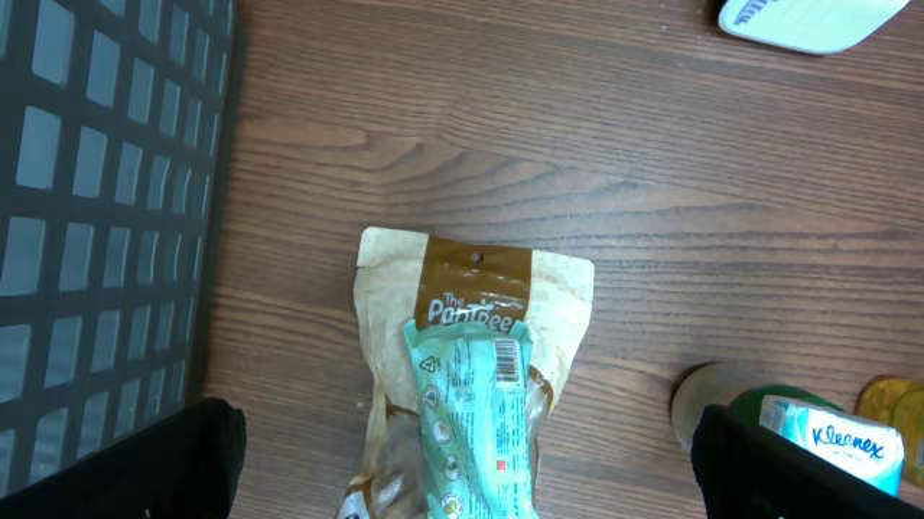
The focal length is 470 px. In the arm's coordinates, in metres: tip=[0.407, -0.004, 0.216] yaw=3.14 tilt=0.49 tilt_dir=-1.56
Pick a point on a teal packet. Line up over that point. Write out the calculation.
Teal packet: at (469, 359)
Spot straight below the gripper: (463, 329)
Error right in the picture ≈ 0.004 m
Error up in the picture ≈ -0.016 m
Picture right, in the arm's axes = (cos(yaw), sin(yaw)) = (cos(3.14), sin(3.14)) = (-1.000, 0.002)
Picture up, in the arm's axes = (-sin(yaw), cos(yaw)) = (-0.002, -1.000)
Move = error right × picture right + error up × picture up = 0.004 × (-1.000, 0.002) + (-0.016) × (-0.002, -1.000) = (-0.004, 0.016) m
New position = tip + move = (0.407, -0.004) + (-0.004, 0.016) = (0.403, 0.012) m
Length of the move = √((-0.004)² + 0.016²) = 0.016 m
Already lined up (within 0.02 m)? 0.016 < 0.02, so yes
